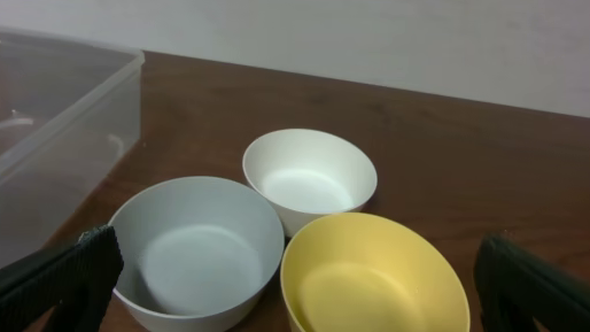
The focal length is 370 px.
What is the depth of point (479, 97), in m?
0.61
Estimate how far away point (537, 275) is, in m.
0.07
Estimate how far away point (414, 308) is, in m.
0.27
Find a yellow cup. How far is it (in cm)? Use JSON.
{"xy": [370, 280], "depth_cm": 29.1}
